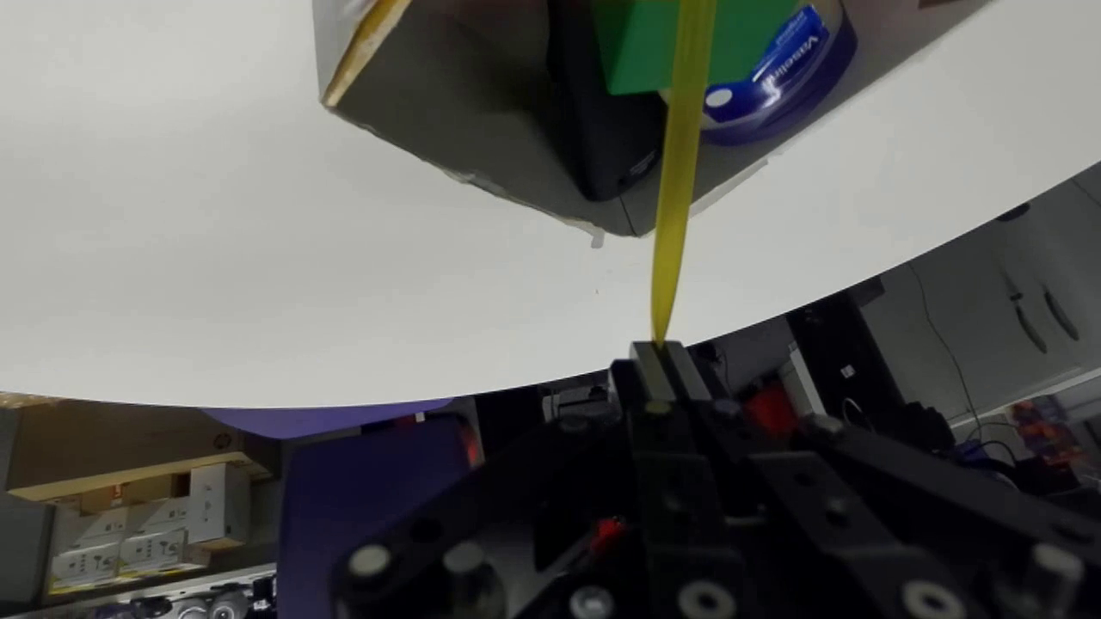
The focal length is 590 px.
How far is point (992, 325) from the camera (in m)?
1.923
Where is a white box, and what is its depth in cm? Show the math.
Location: (219, 480)
Endpoints: (216, 550), (220, 464)
Apparent span = sqrt((220 - 216)^2 + (550 - 464)^2) = 86 px
True span ≈ 24.6 cm
Distance = focal length * true span / apparent span = 590 * 24.6 / 86 = 168.8 cm
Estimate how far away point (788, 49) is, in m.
0.218
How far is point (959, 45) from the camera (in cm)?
37.4
